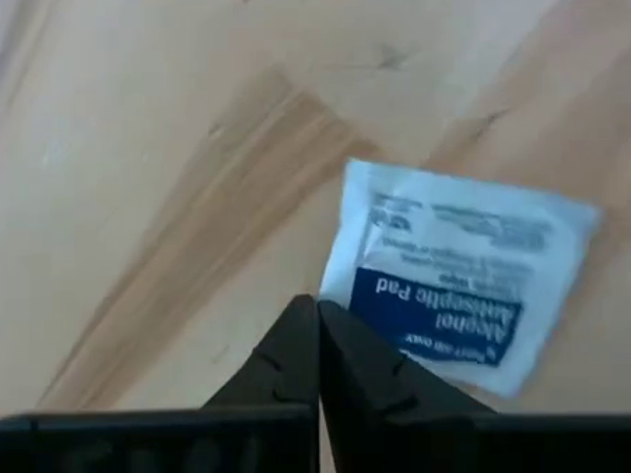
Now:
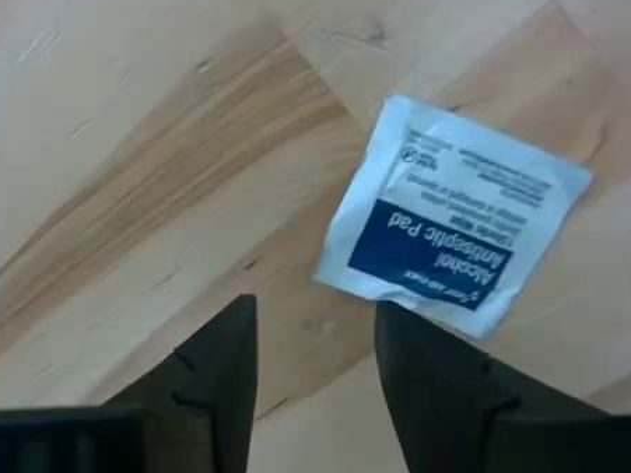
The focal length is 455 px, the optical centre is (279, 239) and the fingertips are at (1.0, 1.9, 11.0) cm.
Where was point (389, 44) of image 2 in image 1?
[405, 64]
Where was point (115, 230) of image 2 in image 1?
[158, 316]
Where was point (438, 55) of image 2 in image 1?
[462, 65]
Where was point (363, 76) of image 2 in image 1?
[383, 105]
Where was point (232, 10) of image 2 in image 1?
[234, 70]
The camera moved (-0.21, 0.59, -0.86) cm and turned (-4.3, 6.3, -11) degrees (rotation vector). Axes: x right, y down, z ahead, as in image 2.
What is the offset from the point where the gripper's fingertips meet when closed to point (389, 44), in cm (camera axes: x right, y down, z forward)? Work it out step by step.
Same point in image 1: (405, 64)
Lens distortion: small
With the camera's turn undone = (405, 64) rotated by (4.3, -6.3, 11) degrees = (390, 52)
Disparity in y = 52 - 44 = 8 px, too small to triangulate
Estimated depth ≈ 10.4 cm
Right of the camera = (x - centre x) · depth / focal length = (389 - 279) · 10.4 / 455 = 2.5 cm
Down from the camera = (y - centre y) · depth / focal length = (44 - 239) · 10.4 / 455 = -4.5 cm
Offset = (right, down, depth) - fingertips = (2.5, -4.5, 10.4) - (1.0, 1.9, 11.0) = (1.5, -6.4, -0.6) cm
Would closing now pinch that exact spot? no
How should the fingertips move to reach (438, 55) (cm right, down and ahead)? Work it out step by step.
Same point in image 1: (462, 65)
Lens distortion: small
With the camera's turn undone = (462, 65) rotated by (4.3, -6.3, 11) degrees = (443, 66)
Disparity in y = 66 - 55 = 11 px
Pixels from centre = 66 - 239 = -173 px
Depth = (focal length · move down - pixels from centre · move ahead) / disparity = (455 · 0.59 - (-173) · (-0.86)) / 11 = (268.45 - 148.78) / 11 = 119.67 / 11 = 10.9 cm
Right of the camera = (x - centre x) · depth / focal length = (438 - 279) · 10.9 / 455 = 3.8 cm
Down from the camera = (y - centre y) · depth / focal length = (55 - 239) · 10.9 / 455 = -4.4 cm
Offset = (right, down, depth) - fingertips = (3.8, -4.4, 10.9) - (1.0, 1.9, 11.0) = (2.8, -6.3, -0.1) cm
Would closing now pinch that exact spot? no
